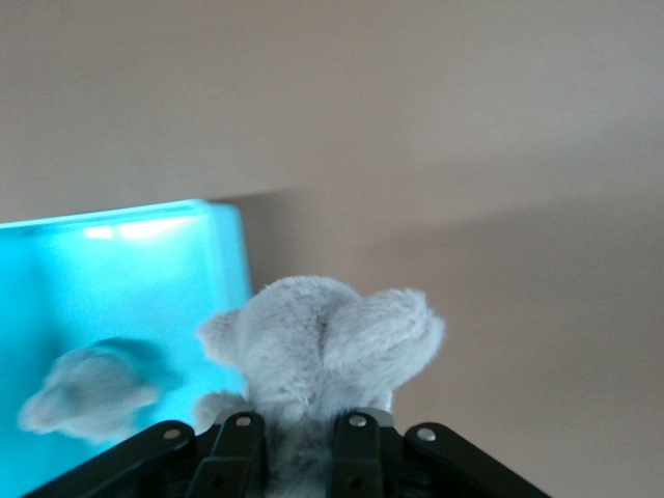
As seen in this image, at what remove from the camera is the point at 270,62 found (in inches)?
14.60

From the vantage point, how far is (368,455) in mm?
100

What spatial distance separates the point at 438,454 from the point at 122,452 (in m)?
0.082

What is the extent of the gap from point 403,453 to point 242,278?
29.9 cm

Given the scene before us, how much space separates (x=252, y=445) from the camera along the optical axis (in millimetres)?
109

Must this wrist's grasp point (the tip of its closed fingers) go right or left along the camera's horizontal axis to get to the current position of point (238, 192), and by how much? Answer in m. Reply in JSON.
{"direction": "left", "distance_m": 0.084}

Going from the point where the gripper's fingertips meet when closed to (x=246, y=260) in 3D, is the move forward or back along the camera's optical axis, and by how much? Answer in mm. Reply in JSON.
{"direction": "forward", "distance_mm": 237}

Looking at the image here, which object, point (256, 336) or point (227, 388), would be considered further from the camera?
point (227, 388)

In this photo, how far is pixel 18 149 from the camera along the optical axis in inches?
15.46

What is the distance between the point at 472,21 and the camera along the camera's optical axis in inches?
14.12

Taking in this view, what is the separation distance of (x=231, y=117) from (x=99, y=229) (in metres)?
0.176

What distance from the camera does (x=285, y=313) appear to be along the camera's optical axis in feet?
0.467

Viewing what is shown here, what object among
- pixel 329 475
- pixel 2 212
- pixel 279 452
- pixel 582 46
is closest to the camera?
pixel 329 475

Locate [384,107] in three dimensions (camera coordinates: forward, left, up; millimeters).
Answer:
(374, -46, 136)

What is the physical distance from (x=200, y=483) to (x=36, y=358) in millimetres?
432

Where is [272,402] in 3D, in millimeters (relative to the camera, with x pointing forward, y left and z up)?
(129, 20, -48)

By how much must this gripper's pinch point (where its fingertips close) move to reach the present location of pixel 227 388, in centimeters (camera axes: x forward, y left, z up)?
(26.0, 10.3, -8.1)

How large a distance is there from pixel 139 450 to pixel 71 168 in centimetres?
38.2

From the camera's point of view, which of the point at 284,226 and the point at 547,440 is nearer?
the point at 284,226

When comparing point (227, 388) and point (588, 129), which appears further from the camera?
point (227, 388)

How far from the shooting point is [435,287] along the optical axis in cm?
40.0

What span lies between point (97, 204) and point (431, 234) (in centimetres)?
33.3

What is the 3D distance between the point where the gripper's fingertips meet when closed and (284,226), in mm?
249

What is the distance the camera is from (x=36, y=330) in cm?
41.4

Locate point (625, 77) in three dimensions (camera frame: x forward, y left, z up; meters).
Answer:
(0.361, -0.263, 0.160)

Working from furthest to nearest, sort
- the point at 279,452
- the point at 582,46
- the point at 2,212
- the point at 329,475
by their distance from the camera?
the point at 2,212
the point at 582,46
the point at 279,452
the point at 329,475

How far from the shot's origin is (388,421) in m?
0.124
